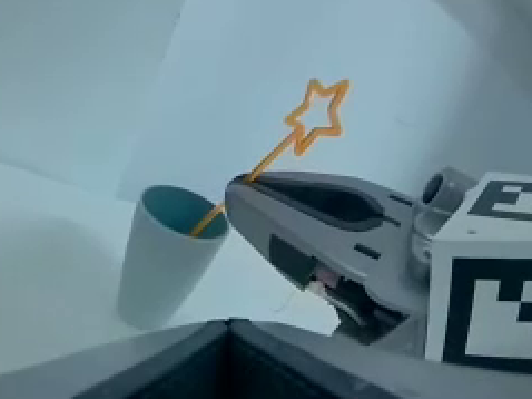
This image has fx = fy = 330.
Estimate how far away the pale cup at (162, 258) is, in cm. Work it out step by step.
Physical span ≈ 6.6 cm
Edges: (125, 246), (203, 272)
Span in pixels = sqrt((203 - 125)^2 + (272 - 246)^2) = 82 px
Distance = focal length * physical span / span in pixels = 330 * 6.6 / 82 = 26.6 cm
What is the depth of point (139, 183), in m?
0.653
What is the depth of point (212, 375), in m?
0.090
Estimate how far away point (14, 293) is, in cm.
25.8
